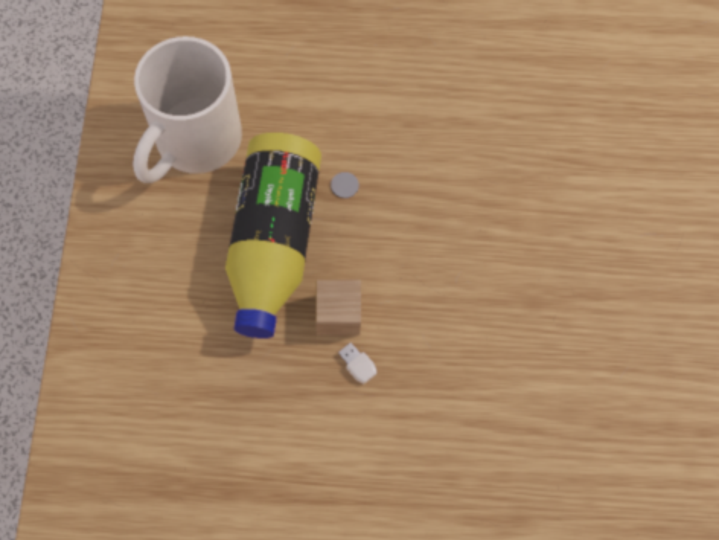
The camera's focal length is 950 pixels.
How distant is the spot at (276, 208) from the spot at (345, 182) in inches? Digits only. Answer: 3.5
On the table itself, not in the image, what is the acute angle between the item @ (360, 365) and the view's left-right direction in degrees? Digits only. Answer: 50
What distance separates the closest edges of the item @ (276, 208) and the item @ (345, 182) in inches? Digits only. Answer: 0.7
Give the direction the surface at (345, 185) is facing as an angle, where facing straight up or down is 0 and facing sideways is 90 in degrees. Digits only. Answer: 0
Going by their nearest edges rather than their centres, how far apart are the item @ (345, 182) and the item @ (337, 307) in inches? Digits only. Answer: 3.2
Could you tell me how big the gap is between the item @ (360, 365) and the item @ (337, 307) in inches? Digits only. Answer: 0.3
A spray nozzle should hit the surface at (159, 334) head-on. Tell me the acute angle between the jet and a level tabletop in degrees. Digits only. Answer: 90
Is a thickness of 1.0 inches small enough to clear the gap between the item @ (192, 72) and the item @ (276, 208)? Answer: no
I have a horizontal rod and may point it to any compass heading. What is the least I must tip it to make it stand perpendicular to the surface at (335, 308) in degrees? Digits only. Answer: 90
